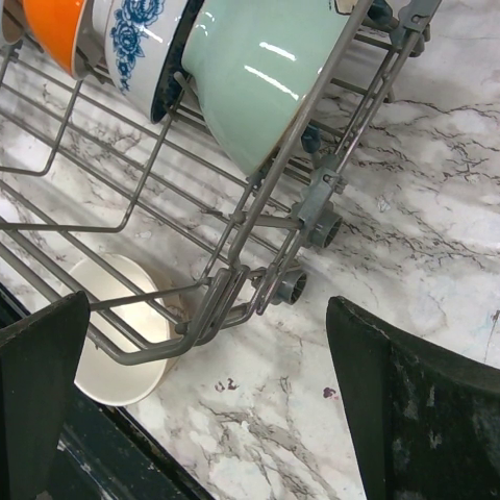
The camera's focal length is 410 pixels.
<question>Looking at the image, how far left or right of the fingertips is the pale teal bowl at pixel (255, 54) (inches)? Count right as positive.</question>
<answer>0.9</answer>
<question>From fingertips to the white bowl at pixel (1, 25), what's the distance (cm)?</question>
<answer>30.8</answer>
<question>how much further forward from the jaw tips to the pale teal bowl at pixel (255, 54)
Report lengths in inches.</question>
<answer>4.2</answer>
